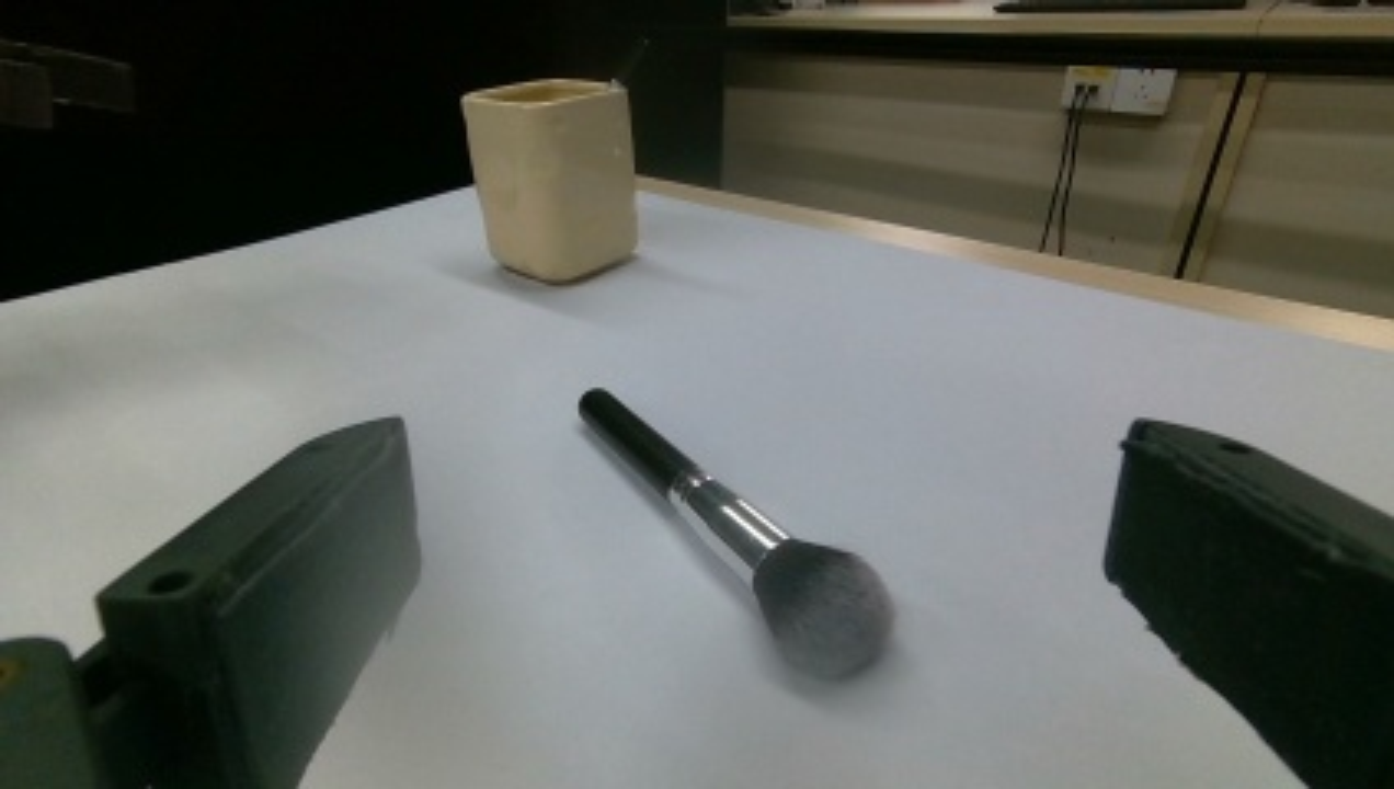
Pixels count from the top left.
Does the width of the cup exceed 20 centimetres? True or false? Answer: False.
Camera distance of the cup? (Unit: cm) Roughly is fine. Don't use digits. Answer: Forty centimetres.
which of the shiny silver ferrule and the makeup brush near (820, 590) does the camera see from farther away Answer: The shiny silver ferrule.
